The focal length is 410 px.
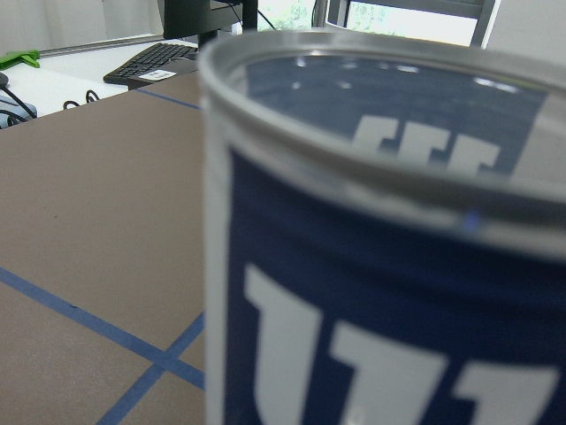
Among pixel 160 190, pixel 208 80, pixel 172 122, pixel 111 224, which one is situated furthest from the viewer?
pixel 172 122

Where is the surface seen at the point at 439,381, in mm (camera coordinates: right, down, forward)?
(54, 58, 142)

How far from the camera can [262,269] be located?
0.500 ft

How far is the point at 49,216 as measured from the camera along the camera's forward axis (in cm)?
37.5

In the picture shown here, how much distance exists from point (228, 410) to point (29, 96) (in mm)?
979

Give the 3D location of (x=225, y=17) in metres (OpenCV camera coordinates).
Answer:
(-0.161, -0.545, 1.135)

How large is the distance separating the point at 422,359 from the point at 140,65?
3.915 feet

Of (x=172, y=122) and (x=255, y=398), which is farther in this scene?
(x=172, y=122)

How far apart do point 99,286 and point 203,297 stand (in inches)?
3.10

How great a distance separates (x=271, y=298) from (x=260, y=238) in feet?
0.076

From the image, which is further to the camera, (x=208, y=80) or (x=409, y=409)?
(x=208, y=80)

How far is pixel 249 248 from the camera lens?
0.520ft

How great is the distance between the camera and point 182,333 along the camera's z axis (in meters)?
0.279

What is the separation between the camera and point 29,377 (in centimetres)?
24.1

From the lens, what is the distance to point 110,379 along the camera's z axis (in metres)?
0.245

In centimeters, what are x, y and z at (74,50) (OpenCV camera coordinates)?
(-65.0, -51.2, 127.6)

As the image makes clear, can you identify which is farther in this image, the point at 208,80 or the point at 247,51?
the point at 247,51

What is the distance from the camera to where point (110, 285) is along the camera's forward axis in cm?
31.0

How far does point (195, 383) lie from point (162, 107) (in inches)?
19.37

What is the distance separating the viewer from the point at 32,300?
29.0cm

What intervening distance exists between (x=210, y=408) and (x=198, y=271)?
0.123 metres

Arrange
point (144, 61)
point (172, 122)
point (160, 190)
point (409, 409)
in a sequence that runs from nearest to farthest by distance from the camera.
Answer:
point (409, 409)
point (160, 190)
point (172, 122)
point (144, 61)

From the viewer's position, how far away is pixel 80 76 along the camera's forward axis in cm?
106.0
